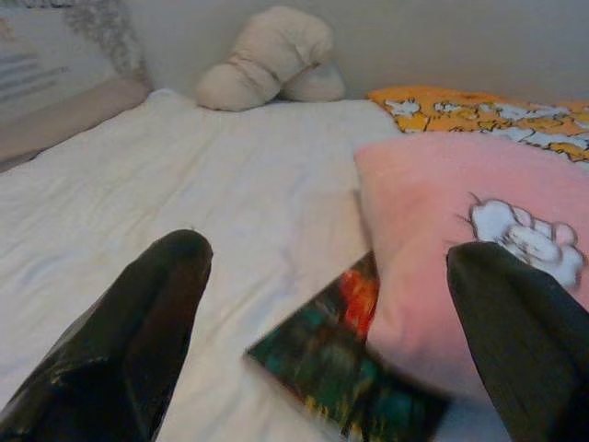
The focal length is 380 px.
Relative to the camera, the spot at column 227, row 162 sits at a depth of 711 mm.
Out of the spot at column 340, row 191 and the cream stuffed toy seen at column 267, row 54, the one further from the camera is the cream stuffed toy seen at column 267, row 54.
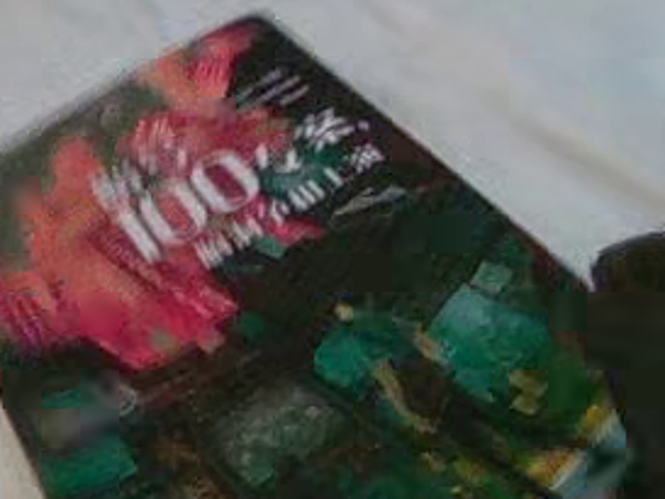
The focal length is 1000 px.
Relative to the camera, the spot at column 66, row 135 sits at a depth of 334 mm.
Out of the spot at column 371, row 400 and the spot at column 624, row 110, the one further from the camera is the spot at column 624, row 110.
